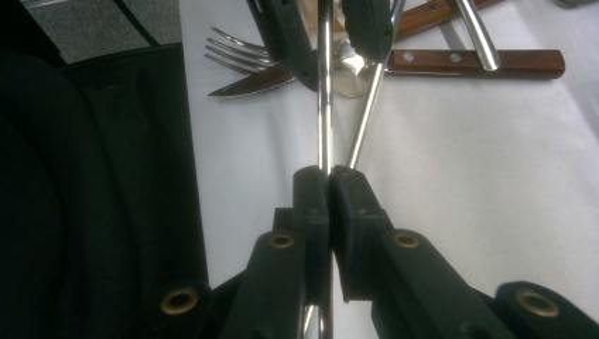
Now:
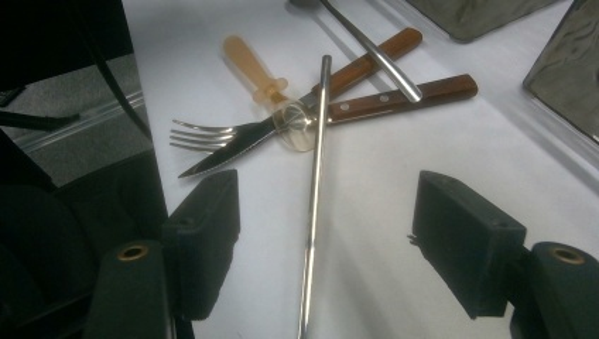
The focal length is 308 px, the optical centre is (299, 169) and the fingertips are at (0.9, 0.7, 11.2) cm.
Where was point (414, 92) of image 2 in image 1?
[493, 59]
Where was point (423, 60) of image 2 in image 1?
[511, 18]
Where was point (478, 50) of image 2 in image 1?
[579, 21]
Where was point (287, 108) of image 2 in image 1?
[343, 42]
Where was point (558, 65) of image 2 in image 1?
out of view
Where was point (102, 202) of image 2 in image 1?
[117, 96]
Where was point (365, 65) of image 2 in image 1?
[444, 9]
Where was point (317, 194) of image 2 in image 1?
[357, 149]
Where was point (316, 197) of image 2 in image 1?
[356, 153]
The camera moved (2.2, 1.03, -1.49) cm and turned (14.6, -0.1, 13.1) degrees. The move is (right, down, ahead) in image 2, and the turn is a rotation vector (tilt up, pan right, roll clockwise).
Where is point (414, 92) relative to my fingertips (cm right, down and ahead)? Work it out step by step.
Same point in image 1: (493, 59)
Lens distortion: small
With the camera's turn undone = (493, 59) rotated by (-14.6, 0.1, -13.1) degrees = (461, 104)
Parallax in x = 461 - 414 = 47 px
Pixels from centre = 461 - 299 = 162 px
Depth = (focal length * move right - pixels from centre * move ahead) / parallax = (308 * 2.2 - 162 * (-1.49)) / 47 = (677.6 - (-241.38)) / 47 = 918.98 / 47 = 19.6 cm
Right of the camera = (x - centre x) * depth / focal length = (414 - 299) * 19.6 / 308 = 7.3 cm
Down from the camera = (y - centre y) * depth / focal length = (92 - 169) * 19.6 / 308 = -4.9 cm
Offset = (right, down, depth) - fingertips = (7.3, -4.9, 19.6) - (0.9, 0.7, 11.2) = (6.4, -5.6, 8.4) cm
Would the fingertips close on that exact spot? no
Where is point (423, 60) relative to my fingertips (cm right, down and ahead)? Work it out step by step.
Same point in image 1: (511, 18)
Lens distortion: small
With the camera's turn undone = (511, 18) rotated by (-14.6, 0.1, -13.1) degrees = (463, 67)
Parallax in x = 463 - 423 = 40 px
Pixels from centre = 463 - 299 = 164 px
Depth = (focal length * move right - pixels from centre * move ahead) / parallax = (308 * 2.2 - 164 * (-1.49)) / 40 = (677.6 - (-244.36)) / 40 = 921.96 / 40 = 23.0 cm
Right of the camera ~ 9.4 cm
Down from the camera ~ -8.3 cm
Offset = (right, down, depth) - fingertips = (9.4, -8.3, 23.0) - (0.9, 0.7, 11.2) = (8.5, -9.0, 11.8) cm
Would the fingertips close on that exact spot? no
